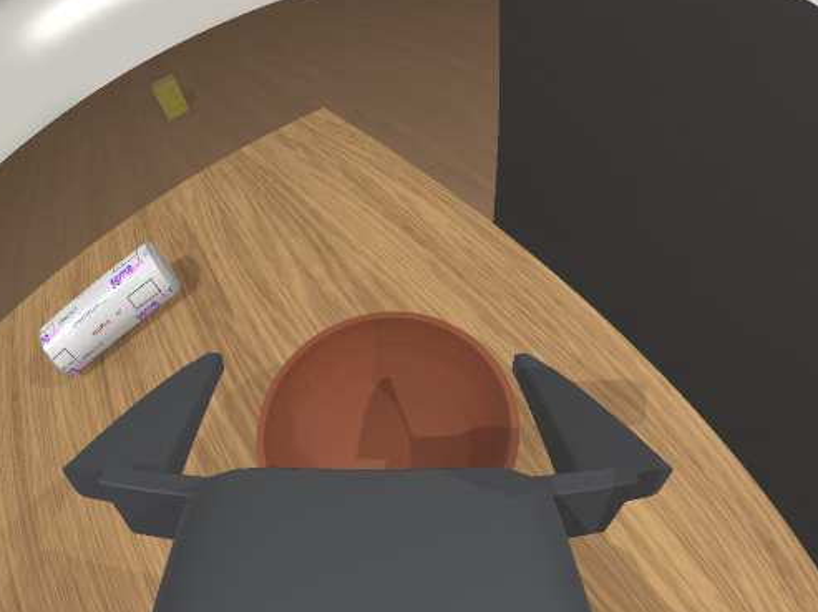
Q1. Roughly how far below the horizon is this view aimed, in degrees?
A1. 55

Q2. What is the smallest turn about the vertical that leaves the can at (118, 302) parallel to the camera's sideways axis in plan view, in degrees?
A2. 40

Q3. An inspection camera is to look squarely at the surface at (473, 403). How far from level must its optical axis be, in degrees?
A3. 35

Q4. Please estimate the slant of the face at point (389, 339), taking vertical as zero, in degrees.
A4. 21

